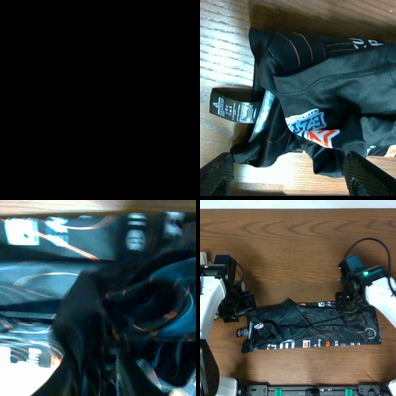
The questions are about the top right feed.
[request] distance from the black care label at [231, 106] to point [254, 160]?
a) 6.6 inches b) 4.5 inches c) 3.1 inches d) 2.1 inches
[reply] c
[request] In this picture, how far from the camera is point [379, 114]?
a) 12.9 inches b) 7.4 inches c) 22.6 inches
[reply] b
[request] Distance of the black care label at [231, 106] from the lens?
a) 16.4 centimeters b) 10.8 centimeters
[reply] a
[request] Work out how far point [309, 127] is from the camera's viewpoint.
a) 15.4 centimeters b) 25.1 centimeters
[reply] a
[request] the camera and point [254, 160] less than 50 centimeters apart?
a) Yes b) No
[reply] a
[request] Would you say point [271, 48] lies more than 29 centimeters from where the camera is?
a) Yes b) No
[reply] b
